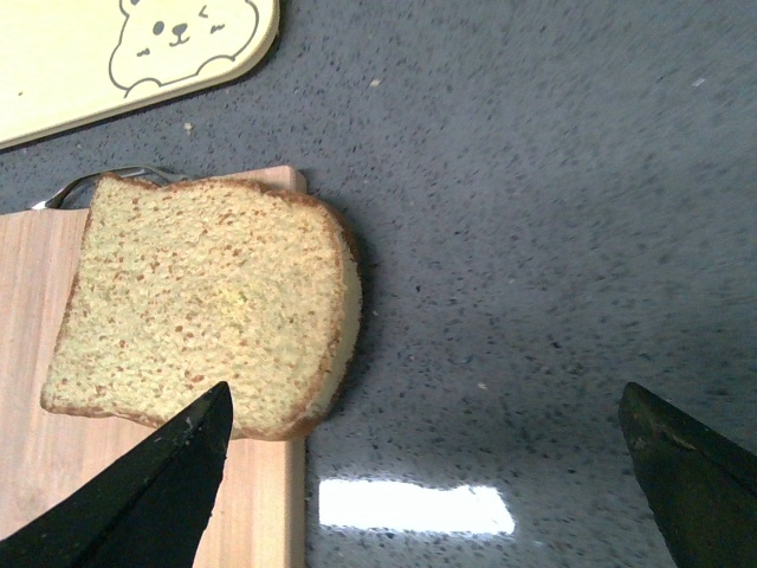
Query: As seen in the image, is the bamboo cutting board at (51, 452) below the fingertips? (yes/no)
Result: Yes
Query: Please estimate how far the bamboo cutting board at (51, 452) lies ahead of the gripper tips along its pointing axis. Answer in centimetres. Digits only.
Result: 8.3
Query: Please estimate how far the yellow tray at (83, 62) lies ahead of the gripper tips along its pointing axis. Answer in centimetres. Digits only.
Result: 26.1
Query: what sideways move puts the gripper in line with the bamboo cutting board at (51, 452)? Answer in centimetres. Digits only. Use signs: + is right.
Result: -17.0
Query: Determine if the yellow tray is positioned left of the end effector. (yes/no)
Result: Yes
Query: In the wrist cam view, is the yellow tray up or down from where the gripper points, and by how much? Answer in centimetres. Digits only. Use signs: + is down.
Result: -4.6
